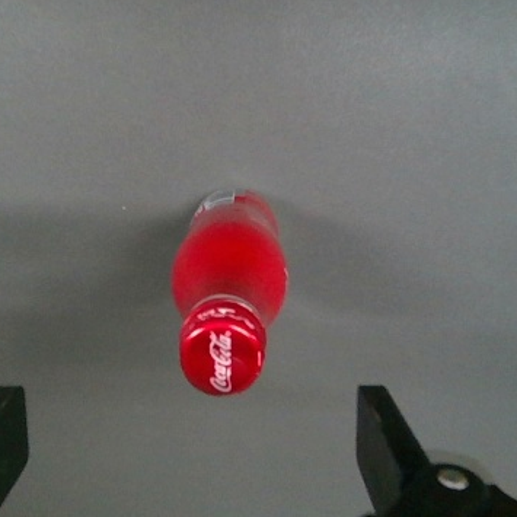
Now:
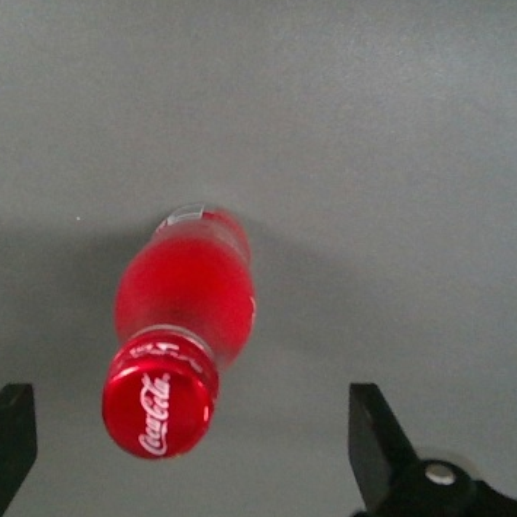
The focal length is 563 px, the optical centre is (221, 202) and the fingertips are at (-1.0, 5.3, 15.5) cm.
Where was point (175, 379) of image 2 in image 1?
[235, 335]
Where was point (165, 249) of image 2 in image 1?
[210, 233]
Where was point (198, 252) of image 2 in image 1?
[238, 234]
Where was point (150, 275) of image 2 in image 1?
[201, 255]
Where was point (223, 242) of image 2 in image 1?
[256, 223]
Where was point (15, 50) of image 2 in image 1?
[57, 62]
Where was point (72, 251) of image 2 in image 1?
[120, 236]
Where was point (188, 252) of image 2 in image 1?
[230, 234]
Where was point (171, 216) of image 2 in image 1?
[206, 201]
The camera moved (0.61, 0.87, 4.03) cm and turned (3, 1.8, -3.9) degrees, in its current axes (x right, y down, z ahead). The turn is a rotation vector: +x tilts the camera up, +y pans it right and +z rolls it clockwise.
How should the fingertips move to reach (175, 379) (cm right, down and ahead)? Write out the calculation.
Match in image 1: (235, 335)
Lens distortion: small
With the camera's turn undone = (235, 335) rotated by (-3, -1.8, 3.9) degrees = (207, 367)
Disparity in x = 207 - 175 = 32 px
Pixels from centre = 207 - 221 = -14 px
Depth = (focal length * move right - pixels from centre * move ahead) / disparity = (563 * 0.61 - (-14) * 4.03) / 32 = (343.43 - (-56.42)) / 32 = 399.85 / 32 = 12.5 cm
Right of the camera = (x - centre x) * depth / focal length = (175 - 221) * 12.5 / 563 = -1.0 cm
Down from the camera = (y - centre y) * depth / focal length = (379 - 202) * 12.5 / 563 = 3.9 cm
Offset = (right, down, depth) - fingertips = (-1.0, 3.9, 12.5) - (-1.0, 5.3, 15.5) = (0.0, -1.4, -3.0) cm
Is that point where the fingertips would close? maybe
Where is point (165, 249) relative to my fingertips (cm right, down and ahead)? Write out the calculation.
Match in image 1: (210, 233)
Lens distortion: small
With the camera's turn undone = (210, 233) rotated by (-3, -1.8, 3.9) degrees = (189, 261)
Disparity in x = 189 - 165 = 24 px
Pixels from centre = 189 - 221 = -32 px
Depth = (focal length * move right - pixels from centre * move ahead) / disparity = (563 * 0.61 - (-32) * 4.03) / 24 = (343.43 - (-128.96)) / 24 = 472.39 / 24 = 19.7 cm
Right of the camera = (x - centre x) * depth / focal length = (165 - 221) * 19.7 / 563 = -2.0 cm
Down from the camera = (y - centre y) * depth / focal length = (249 - 202) * 19.7 / 563 = 1.6 cm
Offset = (right, down, depth) - fingertips = (-2.0, 1.6, 19.7) - (-1.0, 5.3, 15.5) = (-1.0, -3.7, 4.2) cm
Is that point where the fingertips would close? no
